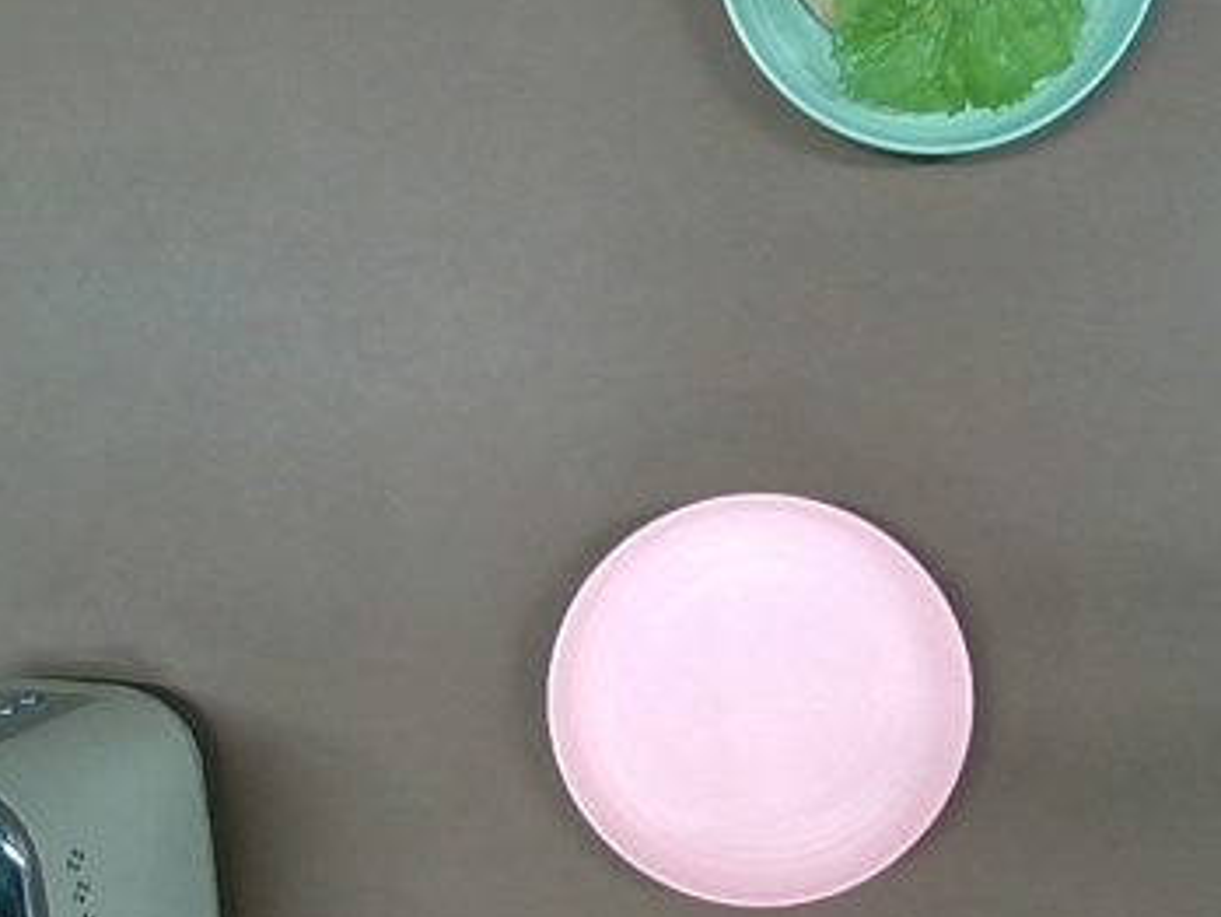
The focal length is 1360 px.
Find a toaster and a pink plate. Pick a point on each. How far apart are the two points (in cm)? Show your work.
Toaster: pixel (12, 831), depth ≈ 49.8 cm
Pink plate: pixel (757, 698), depth ≈ 65.4 cm
Offset across the image ≈ 28.4 cm
Depth offset = 65.4 − 49.8 = 15.6 cm
Total distance = √(offset across the image² + depth offset²) = √(28.4² + 15.6²) = 32.4 cm
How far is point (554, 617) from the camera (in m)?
0.653
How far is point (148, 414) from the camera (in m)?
0.642
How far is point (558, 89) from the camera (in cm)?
61.9
